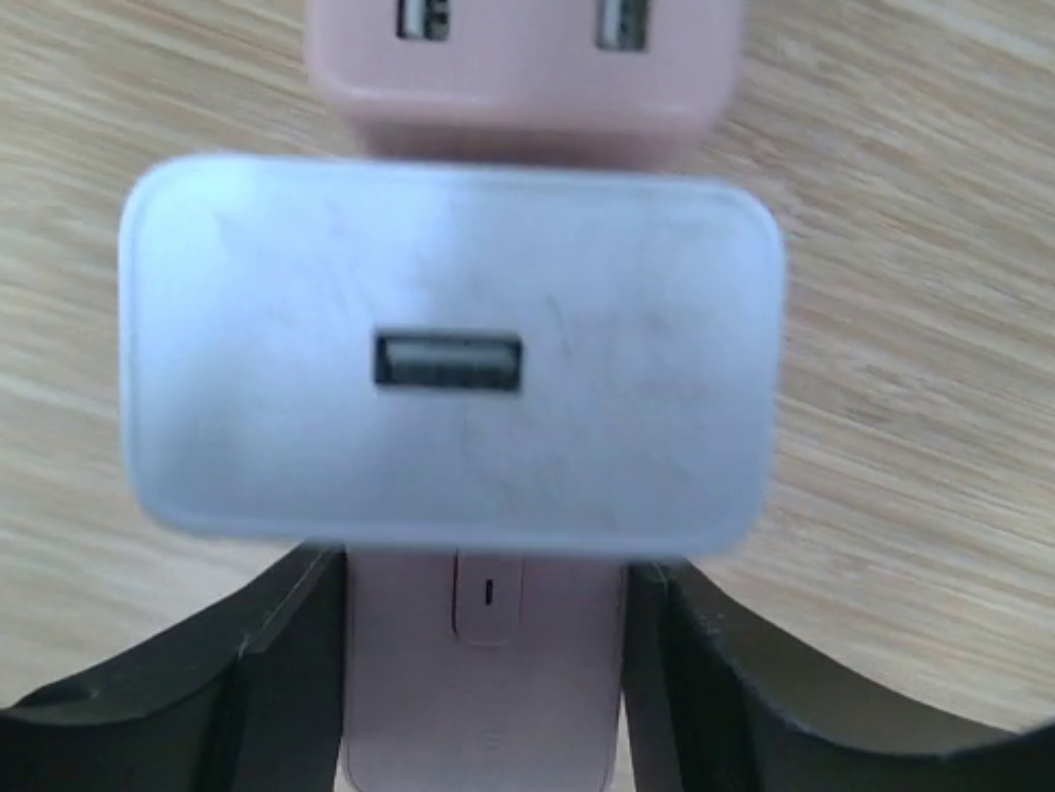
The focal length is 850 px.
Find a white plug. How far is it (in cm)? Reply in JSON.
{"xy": [450, 352], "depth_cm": 7.2}
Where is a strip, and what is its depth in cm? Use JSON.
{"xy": [482, 699], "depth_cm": 12.6}
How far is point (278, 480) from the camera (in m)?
0.074
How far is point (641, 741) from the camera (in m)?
0.119
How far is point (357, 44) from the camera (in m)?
0.073
